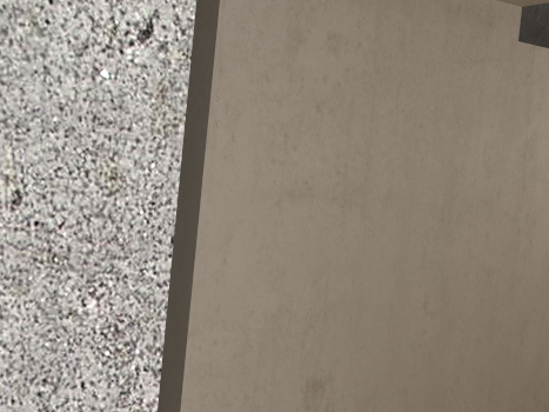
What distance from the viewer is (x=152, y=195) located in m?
0.51

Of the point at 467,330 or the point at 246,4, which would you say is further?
the point at 467,330

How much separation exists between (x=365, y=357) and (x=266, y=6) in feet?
5.14

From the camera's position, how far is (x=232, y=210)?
166 inches

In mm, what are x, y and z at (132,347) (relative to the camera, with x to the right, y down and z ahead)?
(-69, 69, 504)

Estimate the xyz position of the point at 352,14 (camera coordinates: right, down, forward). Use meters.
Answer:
(0.33, -0.81, 4.48)

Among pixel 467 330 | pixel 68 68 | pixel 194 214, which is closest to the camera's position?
pixel 68 68

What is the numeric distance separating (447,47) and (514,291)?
4.00ft

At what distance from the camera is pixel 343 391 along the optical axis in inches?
179

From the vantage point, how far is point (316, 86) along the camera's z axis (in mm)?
4403

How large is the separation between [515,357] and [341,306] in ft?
3.57

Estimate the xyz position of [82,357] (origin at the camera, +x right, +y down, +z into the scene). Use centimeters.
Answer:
(-9, 7, 49)

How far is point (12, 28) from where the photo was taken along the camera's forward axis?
0.47 m

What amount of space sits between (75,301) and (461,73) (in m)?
4.48

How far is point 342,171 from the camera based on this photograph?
4488 millimetres

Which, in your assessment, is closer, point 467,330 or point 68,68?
point 68,68

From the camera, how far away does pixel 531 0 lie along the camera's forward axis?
4.85 meters

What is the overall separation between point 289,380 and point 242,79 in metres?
1.27

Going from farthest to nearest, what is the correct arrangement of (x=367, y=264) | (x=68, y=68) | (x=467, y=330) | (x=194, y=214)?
(x=467, y=330), (x=367, y=264), (x=194, y=214), (x=68, y=68)

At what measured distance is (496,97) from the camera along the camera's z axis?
4933mm

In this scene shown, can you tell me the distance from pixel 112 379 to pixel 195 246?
3.64 metres

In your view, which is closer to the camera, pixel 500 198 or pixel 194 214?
pixel 194 214

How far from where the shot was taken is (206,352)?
13.7 feet
